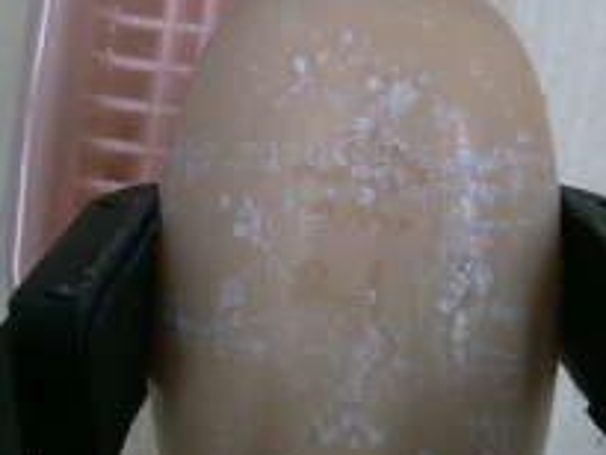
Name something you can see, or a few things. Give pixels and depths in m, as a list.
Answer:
- pink dish (110, 57): 0.148 m

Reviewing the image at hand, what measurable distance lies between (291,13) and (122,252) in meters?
0.037

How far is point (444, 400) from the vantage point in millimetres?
77

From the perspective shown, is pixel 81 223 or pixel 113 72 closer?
pixel 81 223

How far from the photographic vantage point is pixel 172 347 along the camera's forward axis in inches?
3.21

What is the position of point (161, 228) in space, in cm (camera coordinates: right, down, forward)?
(-1.9, 0.0, 8.5)

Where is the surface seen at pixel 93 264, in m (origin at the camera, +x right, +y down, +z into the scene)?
(-0.024, 0.004, 0.072)

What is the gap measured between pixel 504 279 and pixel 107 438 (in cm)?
5.0

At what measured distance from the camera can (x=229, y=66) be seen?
0.081 metres

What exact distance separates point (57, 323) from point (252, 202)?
0.083 ft

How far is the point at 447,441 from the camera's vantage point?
77 mm

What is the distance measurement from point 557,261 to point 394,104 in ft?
0.101

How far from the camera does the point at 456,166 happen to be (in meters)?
0.076

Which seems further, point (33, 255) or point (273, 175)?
point (33, 255)

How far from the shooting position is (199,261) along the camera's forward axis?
0.079 meters

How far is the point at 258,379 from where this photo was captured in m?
0.076

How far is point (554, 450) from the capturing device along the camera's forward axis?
173 mm
